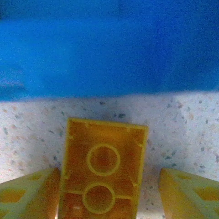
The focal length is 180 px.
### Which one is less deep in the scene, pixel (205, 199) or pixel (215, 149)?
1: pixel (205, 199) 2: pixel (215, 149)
1

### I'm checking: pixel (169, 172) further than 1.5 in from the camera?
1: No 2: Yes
2

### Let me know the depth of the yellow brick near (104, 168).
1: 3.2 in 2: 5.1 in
1

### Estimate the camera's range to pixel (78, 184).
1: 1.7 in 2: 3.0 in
2

